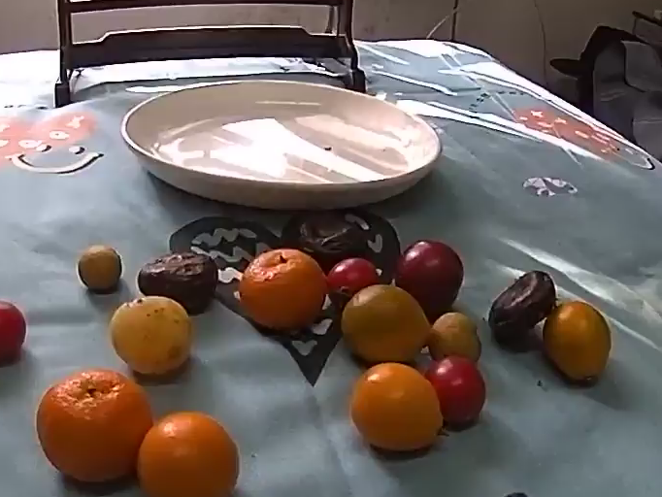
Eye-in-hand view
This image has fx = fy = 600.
### Wedging a spacer between the small orange located at (283, 287) and the yellow fruit located at (148, 331), should it be placed just right or left of the yellow fruit located at (148, 331) in the image?
right

### If the photo is revealed on screen with a downward wipe, which of the small orange located at (283, 287) or the orange fruit located at (95, 414) shows up first?
the small orange

### If this picture were rotated 90 degrees counterclockwise, which of the yellow fruit located at (148, 331) or the orange fruit located at (95, 414) would be further left?
the yellow fruit

### If this photo were flipped left-to-right, would the yellow fruit located at (148, 331) appear to the right or left of the small orange located at (283, 287)?
right

